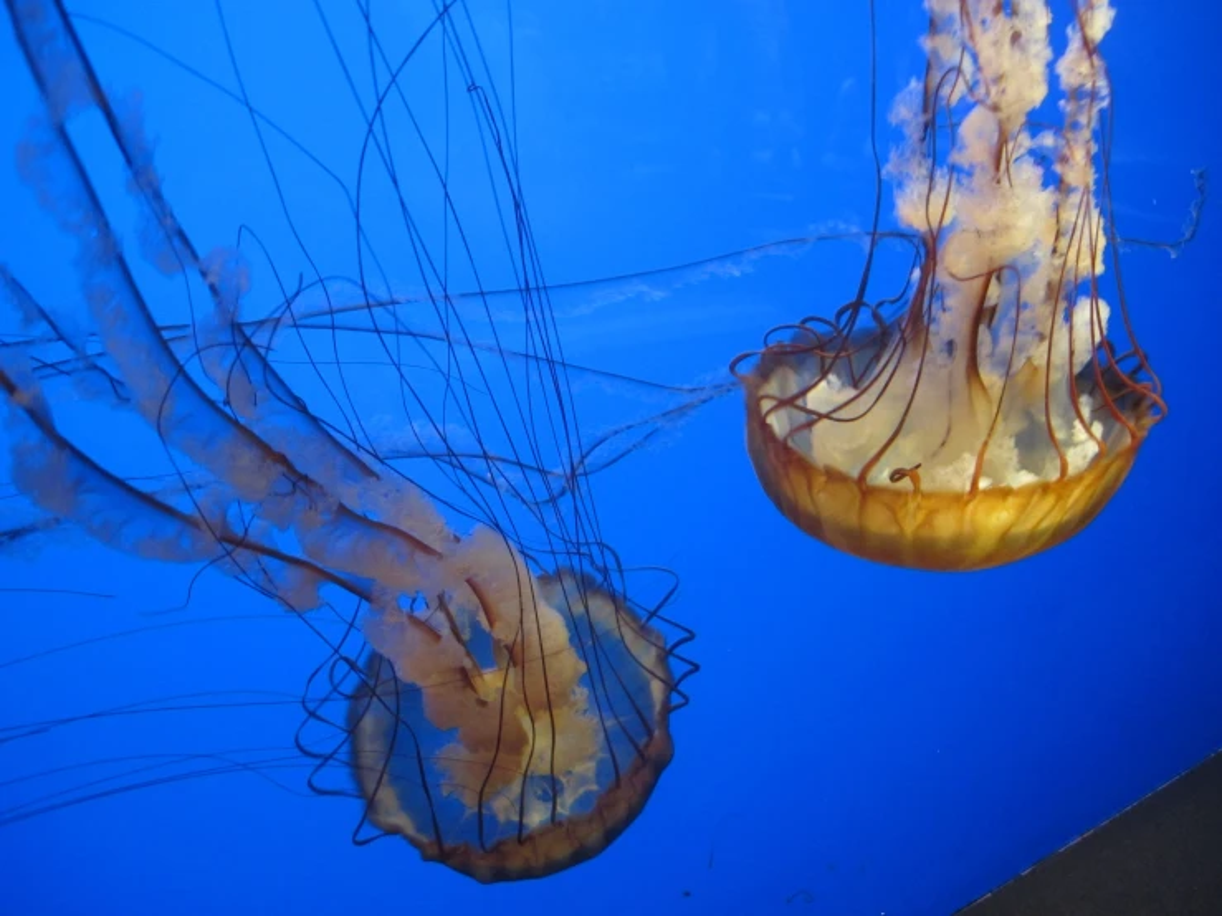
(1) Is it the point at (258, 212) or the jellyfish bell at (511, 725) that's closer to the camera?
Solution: Looks like the point at (258, 212).
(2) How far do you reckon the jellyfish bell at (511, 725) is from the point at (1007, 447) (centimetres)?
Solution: Best guess: 40.8 centimeters.
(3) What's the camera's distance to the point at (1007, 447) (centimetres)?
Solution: The point at (1007, 447) sits about 93.3 centimeters away.
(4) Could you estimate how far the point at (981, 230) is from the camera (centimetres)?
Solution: It's about 86.8 centimeters away.
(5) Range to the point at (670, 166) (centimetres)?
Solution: Roughly 82.7 centimeters from the viewpoint.
